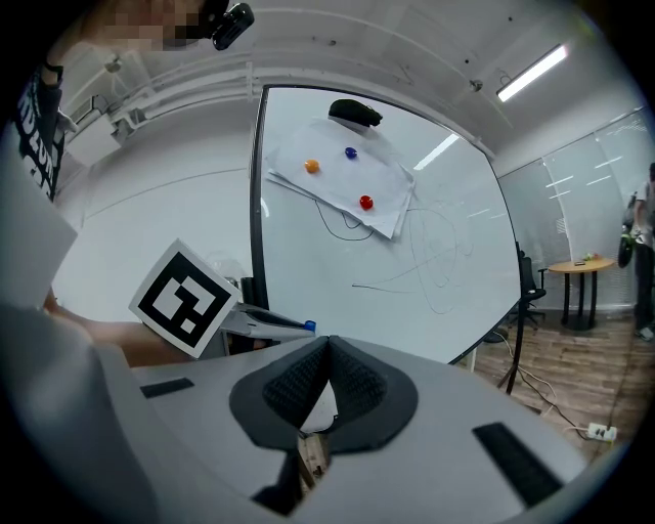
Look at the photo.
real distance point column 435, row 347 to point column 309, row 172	50.8 centimetres
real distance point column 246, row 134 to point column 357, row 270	187.9 centimetres
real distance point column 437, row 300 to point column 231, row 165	175.5 centimetres
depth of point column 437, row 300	33.1 centimetres
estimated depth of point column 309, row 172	28.9 centimetres
